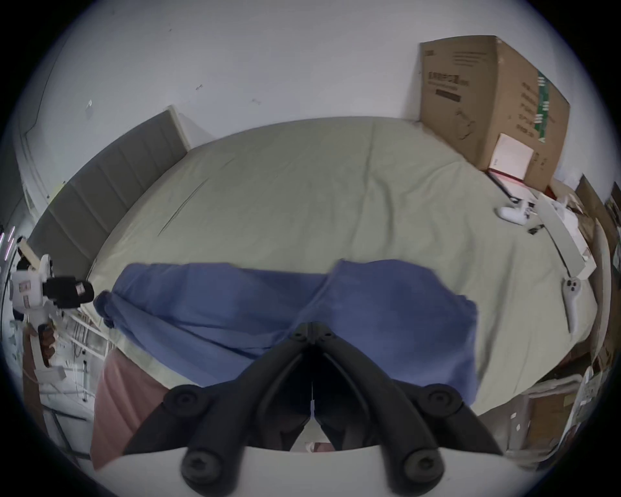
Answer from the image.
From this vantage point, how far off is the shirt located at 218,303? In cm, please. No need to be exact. 23cm
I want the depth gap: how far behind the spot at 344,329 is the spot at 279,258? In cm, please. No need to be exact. 9cm
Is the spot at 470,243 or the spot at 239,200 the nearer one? the spot at 470,243
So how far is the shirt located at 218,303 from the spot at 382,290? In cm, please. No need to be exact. 22cm
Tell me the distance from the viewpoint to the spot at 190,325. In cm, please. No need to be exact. 21cm
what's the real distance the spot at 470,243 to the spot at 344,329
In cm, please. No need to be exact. 26cm
